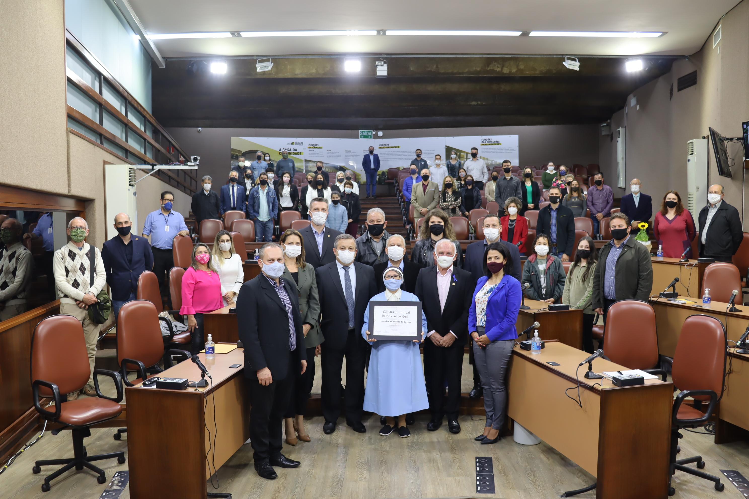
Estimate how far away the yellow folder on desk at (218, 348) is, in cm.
391.2
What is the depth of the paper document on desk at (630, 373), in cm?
306.8
